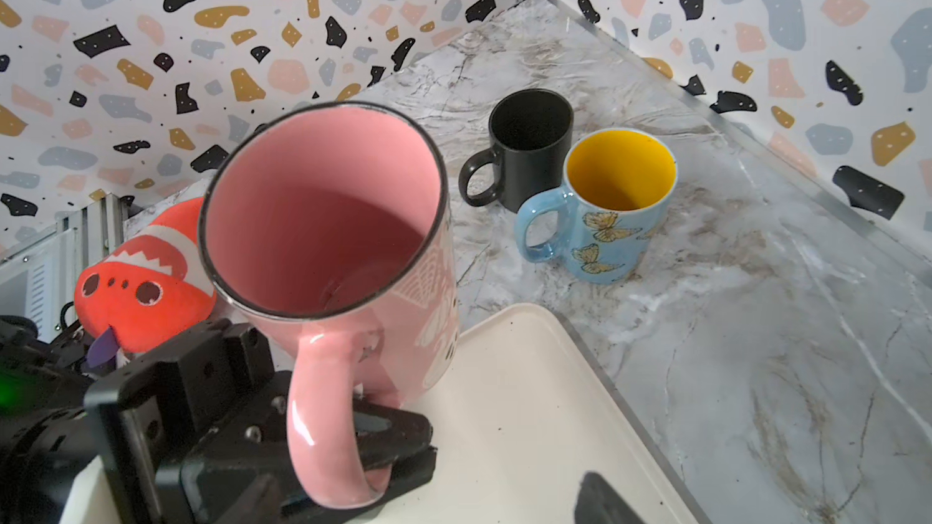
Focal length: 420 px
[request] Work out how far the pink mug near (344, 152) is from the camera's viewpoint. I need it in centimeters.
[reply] About 17.7cm from the camera.
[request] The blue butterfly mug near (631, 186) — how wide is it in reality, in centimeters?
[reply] Maybe 8.2cm.
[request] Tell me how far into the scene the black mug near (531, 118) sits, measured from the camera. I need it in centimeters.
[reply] 45.1cm or so.
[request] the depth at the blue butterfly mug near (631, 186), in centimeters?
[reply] Looks like 38.1cm.
